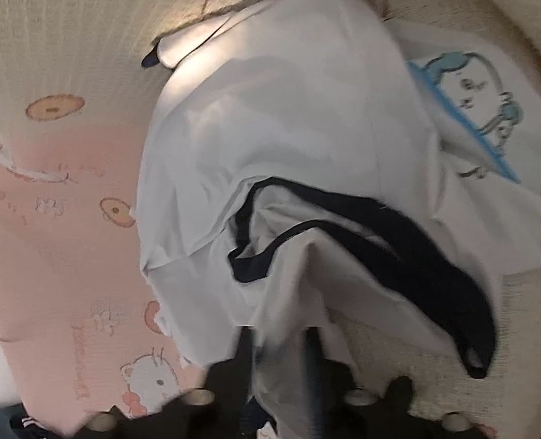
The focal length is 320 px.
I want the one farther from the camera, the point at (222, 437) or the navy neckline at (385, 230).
The navy neckline at (385, 230).
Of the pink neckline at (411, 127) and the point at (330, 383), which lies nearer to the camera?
Not in frame.
